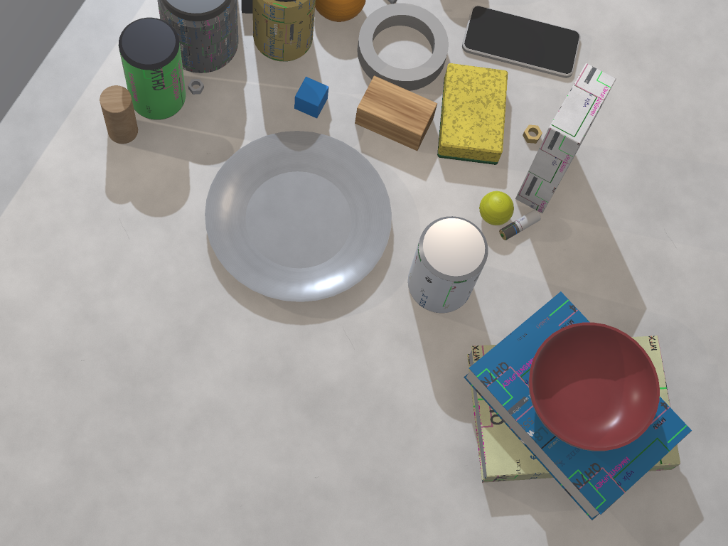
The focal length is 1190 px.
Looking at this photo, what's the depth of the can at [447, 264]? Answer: 1.24 m.
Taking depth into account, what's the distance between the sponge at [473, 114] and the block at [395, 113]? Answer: 0.09 m.
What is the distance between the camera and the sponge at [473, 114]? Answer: 1.40 m.
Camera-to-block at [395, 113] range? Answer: 1.38 m.
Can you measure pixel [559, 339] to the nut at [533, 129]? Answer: 0.31 m.
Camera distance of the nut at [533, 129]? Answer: 1.43 m.
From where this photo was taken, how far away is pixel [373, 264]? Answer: 1.33 m.
